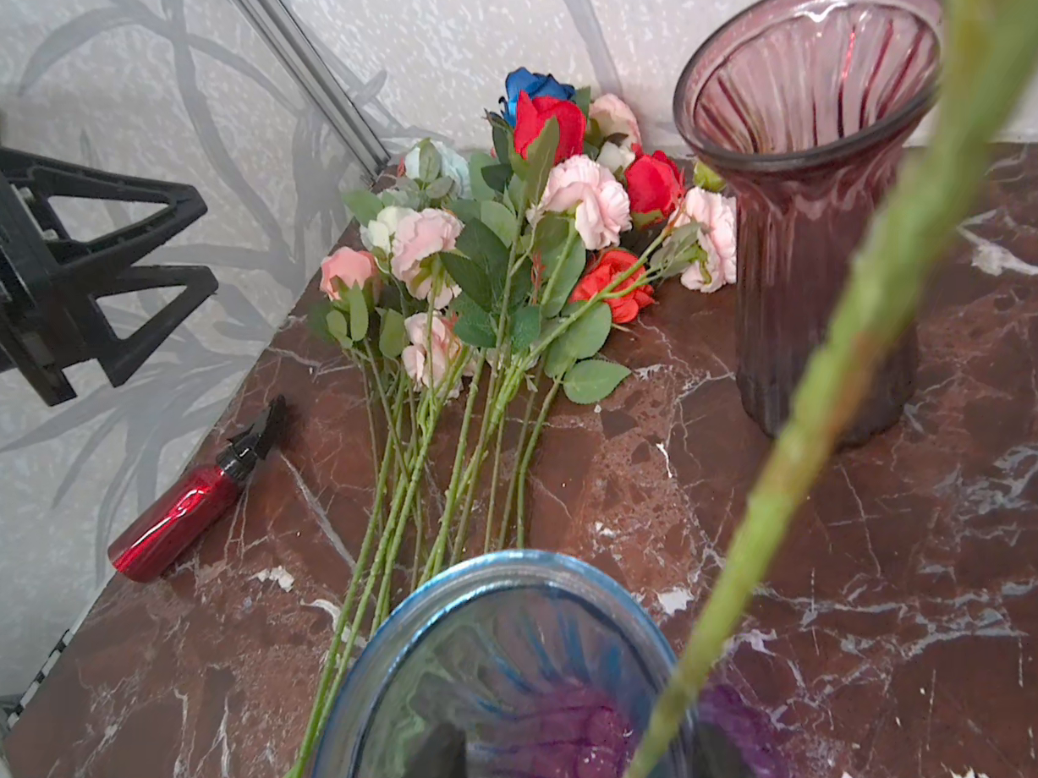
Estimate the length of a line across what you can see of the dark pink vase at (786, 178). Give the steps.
Physical size ≈ 8.4 cm
Edges: (678, 128), (871, 217)
Size in pixels = √((871 - 678)² + (217 - 128)²) = 213 px
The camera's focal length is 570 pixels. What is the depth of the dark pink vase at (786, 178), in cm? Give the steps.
Distance from the camera = focal length × physical size / size in pixels = 570 × 8.4 / 213 = 22.5 cm
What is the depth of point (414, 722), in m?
0.16
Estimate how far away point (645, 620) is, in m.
0.13
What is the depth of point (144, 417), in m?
0.66
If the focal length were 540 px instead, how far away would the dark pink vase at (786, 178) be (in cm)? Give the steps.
Distance from the camera = focal length × physical size / size in pixels = 540 × 8.4 / 213 = 21.3 cm
